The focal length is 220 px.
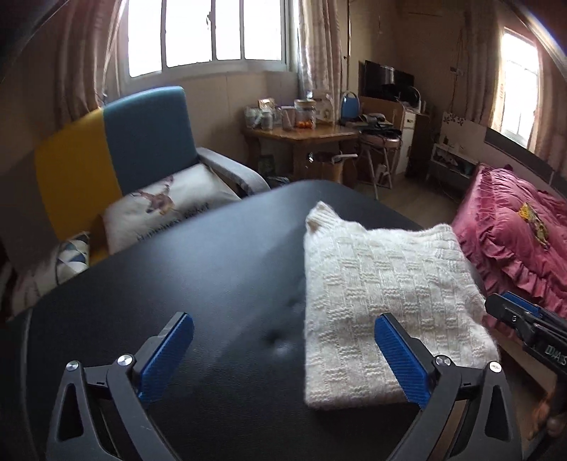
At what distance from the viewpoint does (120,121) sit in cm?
58.7

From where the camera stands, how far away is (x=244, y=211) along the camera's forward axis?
46.6cm

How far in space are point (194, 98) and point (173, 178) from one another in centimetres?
60.1

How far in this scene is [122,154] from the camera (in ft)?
2.140

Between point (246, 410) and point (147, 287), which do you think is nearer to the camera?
point (246, 410)

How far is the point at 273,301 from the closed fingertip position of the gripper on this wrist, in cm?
16.8

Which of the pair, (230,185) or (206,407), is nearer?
(206,407)

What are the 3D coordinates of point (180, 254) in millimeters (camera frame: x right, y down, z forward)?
(-184, 11, 365)

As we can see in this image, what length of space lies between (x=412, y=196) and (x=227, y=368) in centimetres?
200.3

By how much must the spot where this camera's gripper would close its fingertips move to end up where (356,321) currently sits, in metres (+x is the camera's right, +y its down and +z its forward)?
(0.070, 0.034, 0.058)

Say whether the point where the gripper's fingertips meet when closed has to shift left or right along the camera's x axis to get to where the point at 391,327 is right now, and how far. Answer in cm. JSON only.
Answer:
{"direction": "right", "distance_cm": 5.2}

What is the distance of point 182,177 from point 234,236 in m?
0.530

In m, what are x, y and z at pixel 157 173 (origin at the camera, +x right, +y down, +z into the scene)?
(-0.531, -0.319, 0.781)

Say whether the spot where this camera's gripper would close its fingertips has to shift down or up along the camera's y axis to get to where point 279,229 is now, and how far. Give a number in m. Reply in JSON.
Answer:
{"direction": "up", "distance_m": 0.071}

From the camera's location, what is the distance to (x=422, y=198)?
1679 millimetres

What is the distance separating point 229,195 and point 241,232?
16.11 inches

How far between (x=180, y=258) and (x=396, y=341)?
1.185 ft

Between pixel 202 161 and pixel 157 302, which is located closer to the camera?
pixel 157 302

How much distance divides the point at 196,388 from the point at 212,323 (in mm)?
91

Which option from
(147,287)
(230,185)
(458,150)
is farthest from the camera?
(458,150)

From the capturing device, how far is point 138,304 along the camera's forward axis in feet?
0.917

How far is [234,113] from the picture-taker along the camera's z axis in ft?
3.670

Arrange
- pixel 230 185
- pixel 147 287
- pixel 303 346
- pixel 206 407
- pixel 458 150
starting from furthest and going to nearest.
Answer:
pixel 458 150 → pixel 230 185 → pixel 147 287 → pixel 303 346 → pixel 206 407

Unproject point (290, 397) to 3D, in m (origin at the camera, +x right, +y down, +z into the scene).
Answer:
(0.009, 0.160, 0.195)

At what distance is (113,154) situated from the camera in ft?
2.054

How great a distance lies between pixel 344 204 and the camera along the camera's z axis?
490mm

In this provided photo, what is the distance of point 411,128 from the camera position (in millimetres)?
1582
